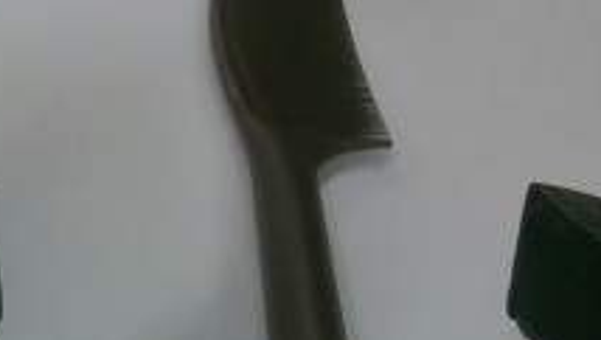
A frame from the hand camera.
Q1. Of the dark comb at (296, 206) and the surface at (130, 77), which has the smaller depth?
A1. The dark comb at (296, 206).

Q2. Are the camera and the surface at (436, 282) less than 300 mm apart? Yes or no?
A2. Yes.

Q3. Camera-to-surface at (1, 119) range?
A3. 188 mm.

Q4. What's the depth to the surface at (105, 130)?
A4. 192 mm.

Q5. Say the depth of the surface at (214, 147).
A5. 196 mm.

Q6. At what distance from the camera does the surface at (358, 209) appear?
A6. 192 mm.

